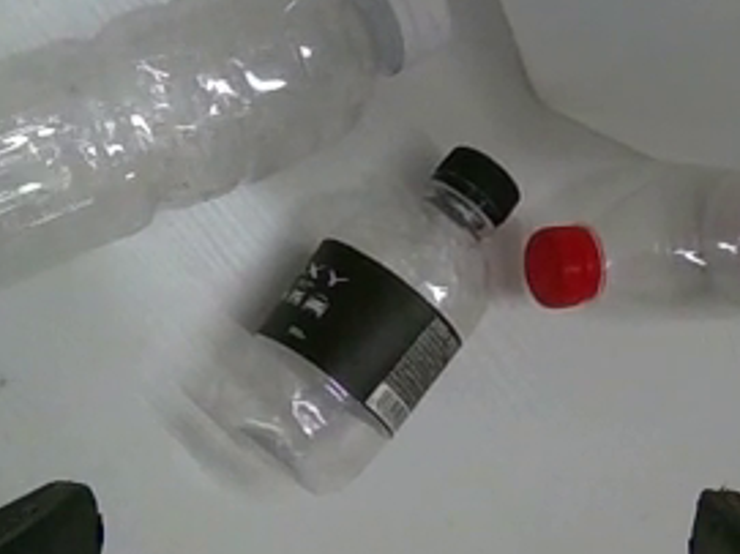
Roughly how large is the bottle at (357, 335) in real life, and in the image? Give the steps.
True size ~ 13.6 cm
Opposite edges: (255, 454), (502, 169)
Size in pixels = sqrt((502 - 255)**2 + (454 - 169)**2) = 377 px
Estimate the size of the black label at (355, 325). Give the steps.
True size ~ 5.9 cm
Opposite edges: (296, 280), (431, 383)
Size in pixels = sqrt((431 - 296)**2 + (383 - 280)**2) = 170 px
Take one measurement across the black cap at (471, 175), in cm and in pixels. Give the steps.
True size ~ 3.0 cm
Opposite edges: (447, 158), (513, 206)
Size in pixels = sqrt((513 - 447)**2 + (206 - 158)**2) = 82 px
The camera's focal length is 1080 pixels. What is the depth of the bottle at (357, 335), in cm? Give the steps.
Distance from the camera = focal length * true size / size in pixels = 1080 * 13.6 / 377 = 39.0 cm
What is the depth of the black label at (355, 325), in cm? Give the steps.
Distance from the camera = focal length * true size / size in pixels = 1080 * 5.9 / 170 = 37.5 cm
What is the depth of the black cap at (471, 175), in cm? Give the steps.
Distance from the camera = focal length * true size / size in pixels = 1080 * 3.0 / 82 = 39.5 cm
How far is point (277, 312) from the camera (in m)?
0.377
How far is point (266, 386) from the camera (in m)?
0.369
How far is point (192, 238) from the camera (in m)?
0.393
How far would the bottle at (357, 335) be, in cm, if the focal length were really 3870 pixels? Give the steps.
Distance from the camera = focal length * true size / size in pixels = 3870 * 13.6 / 377 = 139.6 cm
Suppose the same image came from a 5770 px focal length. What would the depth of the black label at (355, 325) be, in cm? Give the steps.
Distance from the camera = focal length * true size / size in pixels = 5770 * 5.9 / 170 = 200.3 cm
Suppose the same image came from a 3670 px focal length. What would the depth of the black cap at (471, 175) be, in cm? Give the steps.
Distance from the camera = focal length * true size / size in pixels = 3670 * 3.0 / 82 = 134.3 cm
